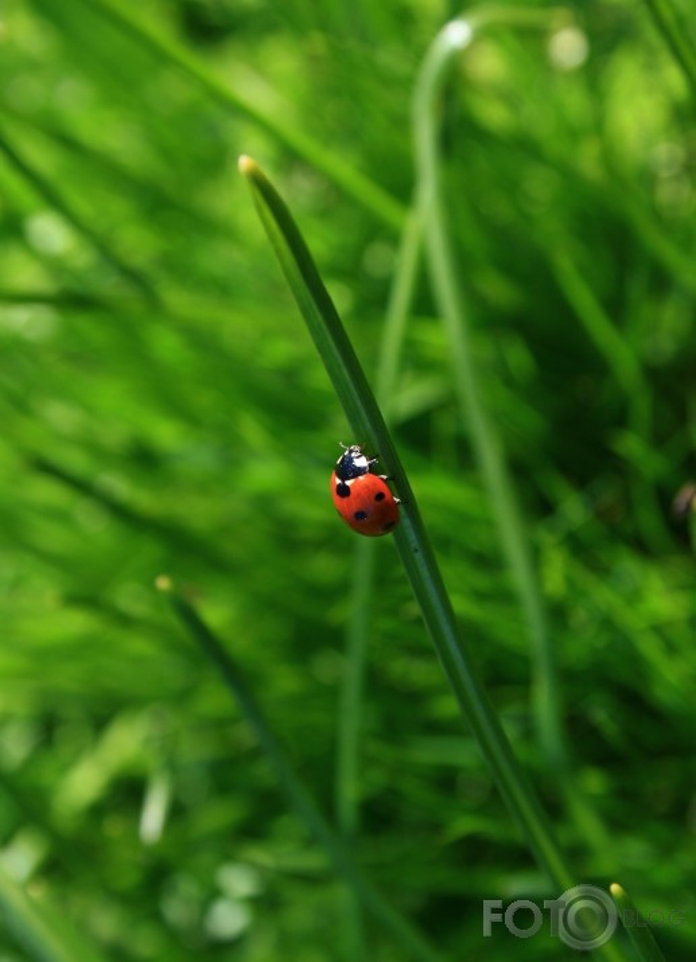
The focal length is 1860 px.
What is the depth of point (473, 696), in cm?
14.5
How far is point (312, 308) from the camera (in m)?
0.134
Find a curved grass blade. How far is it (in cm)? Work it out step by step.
Position in the image: (412, 518)
Endpoints: (245, 158), (558, 884)
Span in the image = √((558 - 245)² + (884 - 158)²) = 791 px
True span ≈ 5.9 cm
Depth = focal length · true span / span in the image = 1860 · 5.9 / 791 = 13.9 cm
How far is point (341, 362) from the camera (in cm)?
13.4
